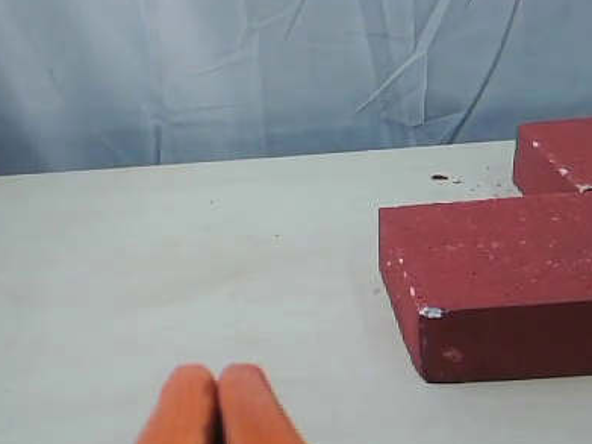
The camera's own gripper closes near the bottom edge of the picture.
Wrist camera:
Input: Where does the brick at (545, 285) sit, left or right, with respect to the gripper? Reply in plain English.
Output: In the photo, the brick at (545, 285) is found to the right of the gripper.
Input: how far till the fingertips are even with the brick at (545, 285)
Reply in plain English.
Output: The fingertips would draw level with the brick at (545, 285) after a forward move of 255 millimetres.
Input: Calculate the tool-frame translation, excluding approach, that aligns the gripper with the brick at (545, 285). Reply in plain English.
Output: The sideways and vertical offset from the gripper's axis to the brick at (545, 285) is 174 millimetres right and 95 millimetres down.
